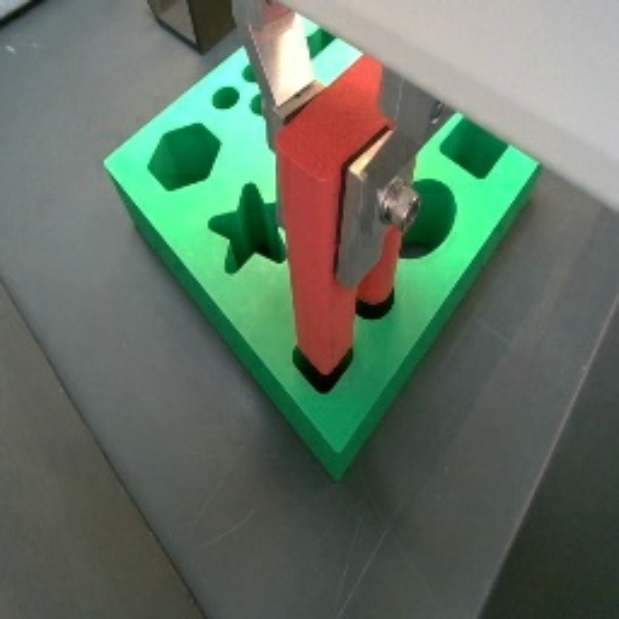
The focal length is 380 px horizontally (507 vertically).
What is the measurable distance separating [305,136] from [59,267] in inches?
10.58

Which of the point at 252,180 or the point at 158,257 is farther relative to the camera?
the point at 158,257

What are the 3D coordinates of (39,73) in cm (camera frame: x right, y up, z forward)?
(-28.7, 19.6, 41.1)

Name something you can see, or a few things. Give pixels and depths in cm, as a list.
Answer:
- green block (180,206): 25.2 cm
- star (252,235): 27.6 cm
- hexagon (189,160): 30.3 cm

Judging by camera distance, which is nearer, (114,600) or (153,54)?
(114,600)

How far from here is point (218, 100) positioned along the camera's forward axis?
0.30 m

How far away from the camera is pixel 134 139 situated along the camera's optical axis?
28.2cm

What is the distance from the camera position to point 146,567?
197 mm

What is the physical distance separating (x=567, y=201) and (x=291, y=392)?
0.26 m

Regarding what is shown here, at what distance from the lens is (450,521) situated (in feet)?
0.70

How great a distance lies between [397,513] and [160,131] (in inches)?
10.10

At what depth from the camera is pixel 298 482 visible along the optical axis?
226mm

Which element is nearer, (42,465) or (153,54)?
(42,465)

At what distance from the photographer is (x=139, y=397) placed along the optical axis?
0.25 metres

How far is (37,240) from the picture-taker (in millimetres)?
315

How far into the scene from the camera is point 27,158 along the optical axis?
0.36 metres

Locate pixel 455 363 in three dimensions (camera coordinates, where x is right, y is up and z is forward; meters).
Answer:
(0.101, -0.026, 0.249)

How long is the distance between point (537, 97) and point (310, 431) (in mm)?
162
